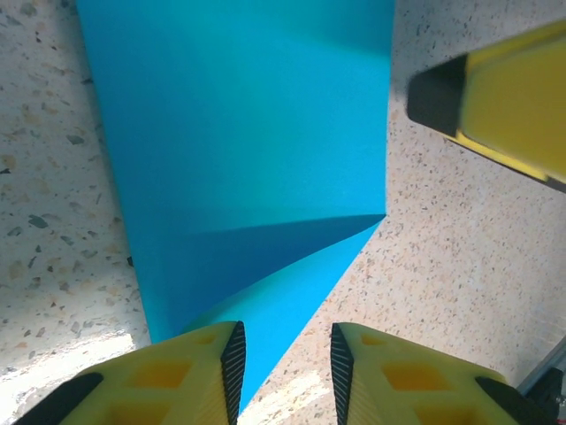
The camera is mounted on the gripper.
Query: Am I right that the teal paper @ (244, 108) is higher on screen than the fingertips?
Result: yes
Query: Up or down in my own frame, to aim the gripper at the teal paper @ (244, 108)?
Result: up
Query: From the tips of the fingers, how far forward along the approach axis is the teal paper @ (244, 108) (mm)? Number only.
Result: 61
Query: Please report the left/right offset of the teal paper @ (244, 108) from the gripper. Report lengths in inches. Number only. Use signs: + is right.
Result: -0.6
